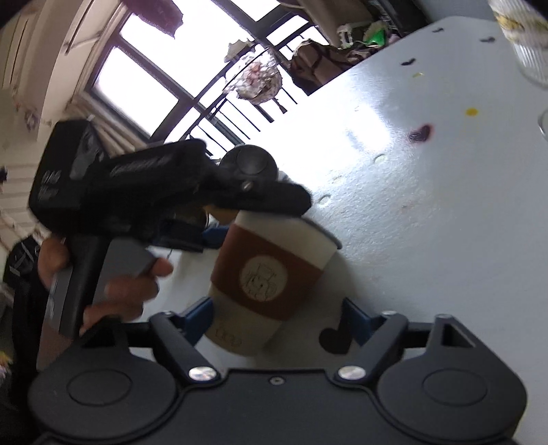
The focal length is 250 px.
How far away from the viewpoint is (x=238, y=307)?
0.447 ft

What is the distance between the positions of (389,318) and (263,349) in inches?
4.96

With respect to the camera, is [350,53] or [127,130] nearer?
[350,53]

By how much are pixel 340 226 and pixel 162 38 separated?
236.0cm

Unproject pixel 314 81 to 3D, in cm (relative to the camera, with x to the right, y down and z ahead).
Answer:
(14.6, -64.1, 90.3)

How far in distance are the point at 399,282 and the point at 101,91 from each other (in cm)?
301.9

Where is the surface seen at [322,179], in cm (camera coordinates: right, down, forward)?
(4.9, -6.6, 28.0)

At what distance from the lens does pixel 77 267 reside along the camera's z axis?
0.422 feet

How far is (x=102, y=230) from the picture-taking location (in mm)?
126

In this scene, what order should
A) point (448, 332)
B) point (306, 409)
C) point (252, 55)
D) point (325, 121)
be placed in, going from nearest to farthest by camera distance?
point (306, 409), point (448, 332), point (325, 121), point (252, 55)

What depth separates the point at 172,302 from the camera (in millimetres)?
378

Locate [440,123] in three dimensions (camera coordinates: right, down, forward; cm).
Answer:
(15.4, -11.0, 19.0)

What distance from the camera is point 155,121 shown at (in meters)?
2.142

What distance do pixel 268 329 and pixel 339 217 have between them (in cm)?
11.8

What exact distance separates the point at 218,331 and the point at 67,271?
113 millimetres

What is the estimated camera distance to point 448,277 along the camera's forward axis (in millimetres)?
121

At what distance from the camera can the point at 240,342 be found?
143mm

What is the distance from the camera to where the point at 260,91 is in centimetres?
121.8

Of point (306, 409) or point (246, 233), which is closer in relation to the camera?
point (306, 409)

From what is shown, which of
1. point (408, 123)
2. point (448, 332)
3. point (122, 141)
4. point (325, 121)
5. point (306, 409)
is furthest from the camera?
point (122, 141)

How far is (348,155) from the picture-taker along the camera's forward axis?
0.270 m

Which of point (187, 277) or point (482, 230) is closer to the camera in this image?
point (482, 230)
